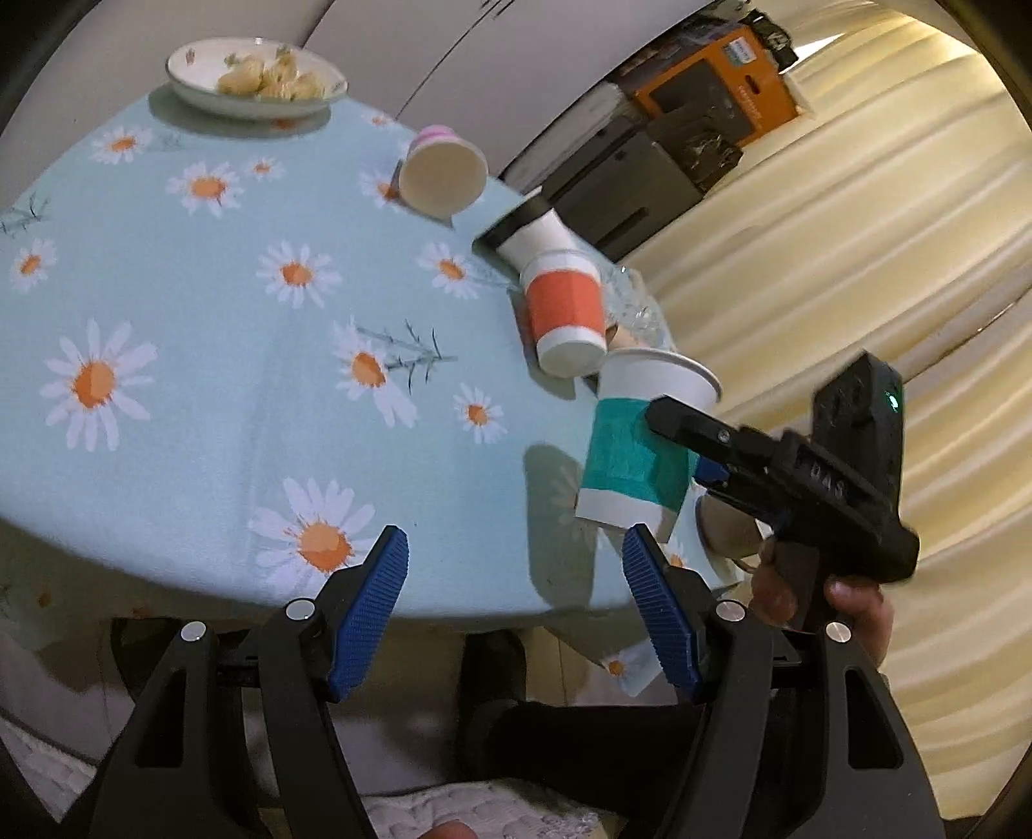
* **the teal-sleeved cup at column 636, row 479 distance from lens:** 0.181m.
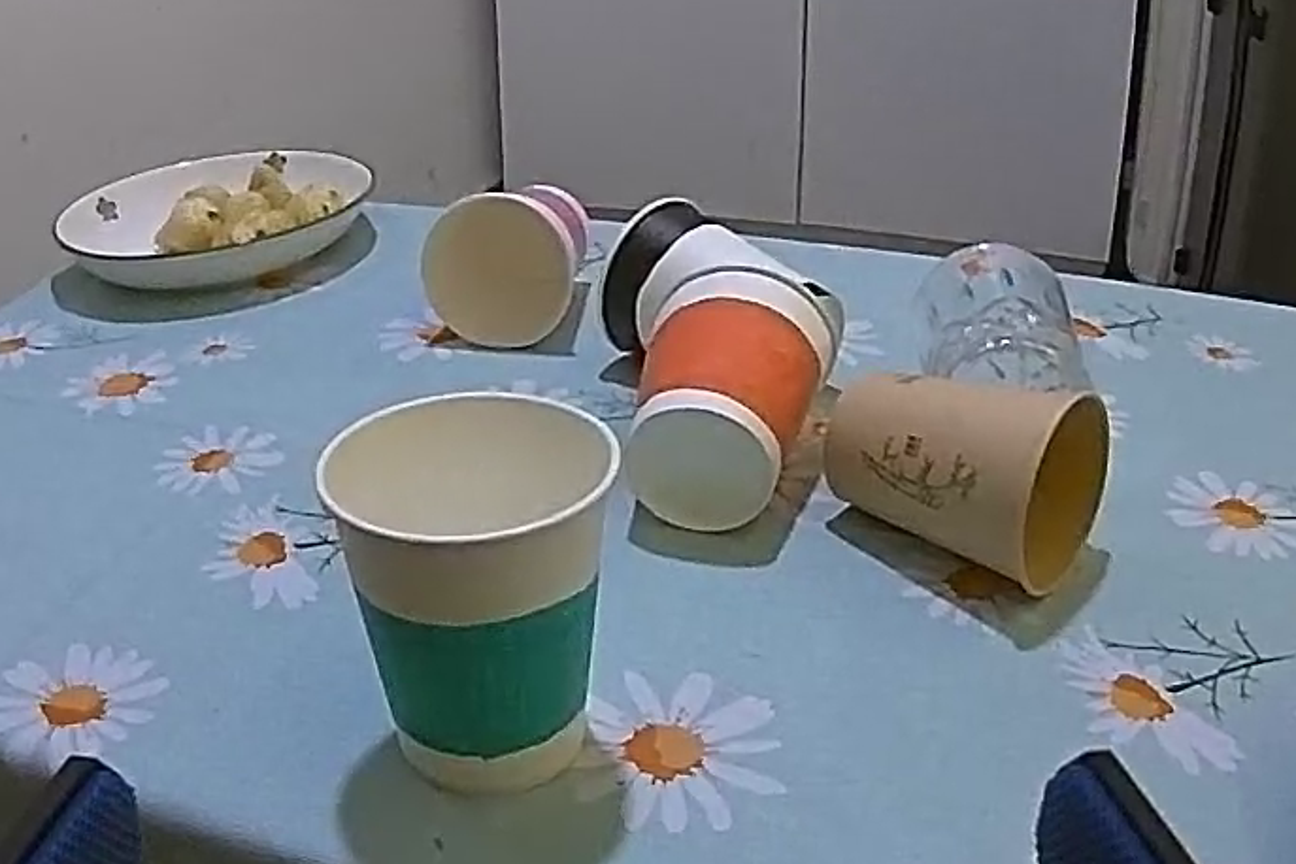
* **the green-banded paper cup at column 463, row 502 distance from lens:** 0.314m.
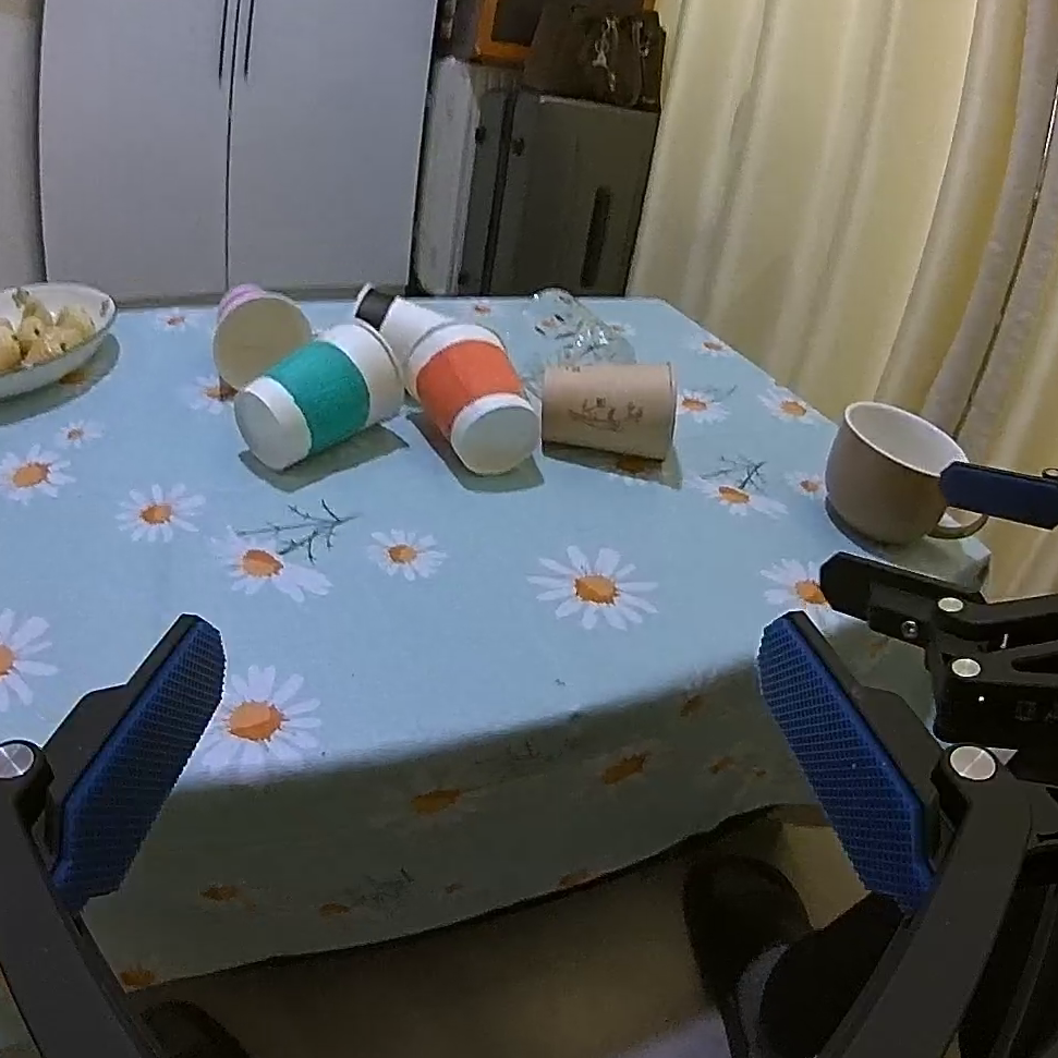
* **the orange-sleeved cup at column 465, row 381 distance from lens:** 0.416m.
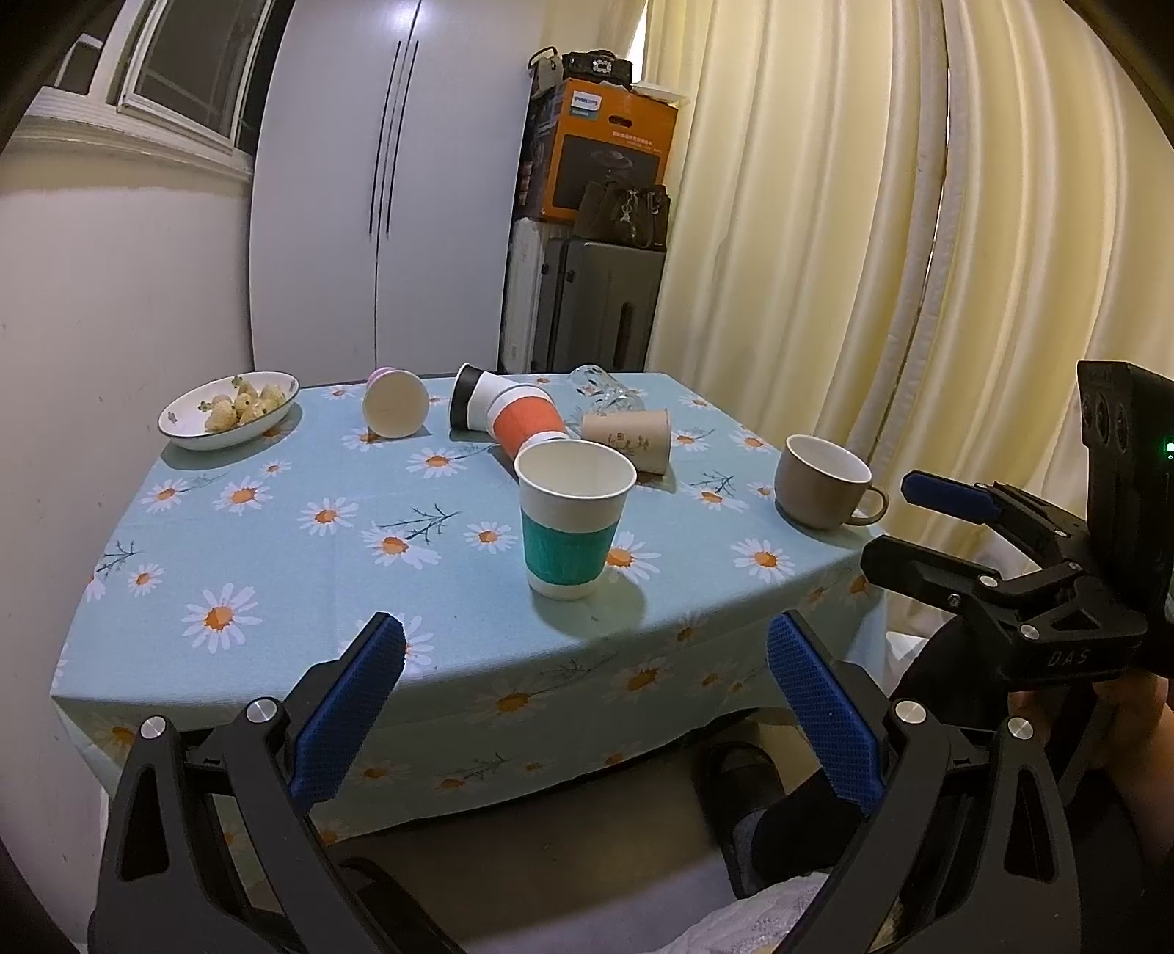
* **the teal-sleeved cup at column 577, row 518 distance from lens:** 0.261m.
